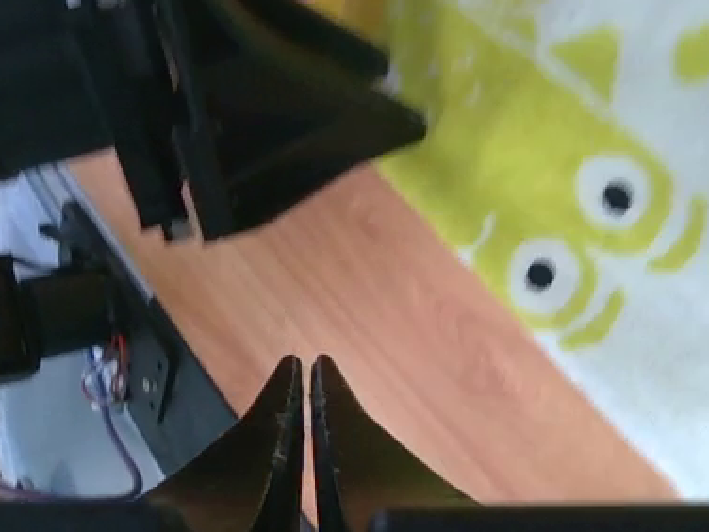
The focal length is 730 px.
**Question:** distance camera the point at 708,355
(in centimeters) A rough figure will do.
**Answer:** The depth is 20 centimeters.

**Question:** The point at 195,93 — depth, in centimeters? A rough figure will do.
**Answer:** The depth is 19 centimeters.

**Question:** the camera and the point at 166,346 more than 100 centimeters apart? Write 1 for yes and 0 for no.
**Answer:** 0

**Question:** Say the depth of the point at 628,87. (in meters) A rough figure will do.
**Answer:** I'd estimate 0.20 meters.

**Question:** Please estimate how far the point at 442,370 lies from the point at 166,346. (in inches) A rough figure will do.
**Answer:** The distance is about 10 inches.

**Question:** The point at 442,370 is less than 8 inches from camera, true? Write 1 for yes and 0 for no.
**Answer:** 0

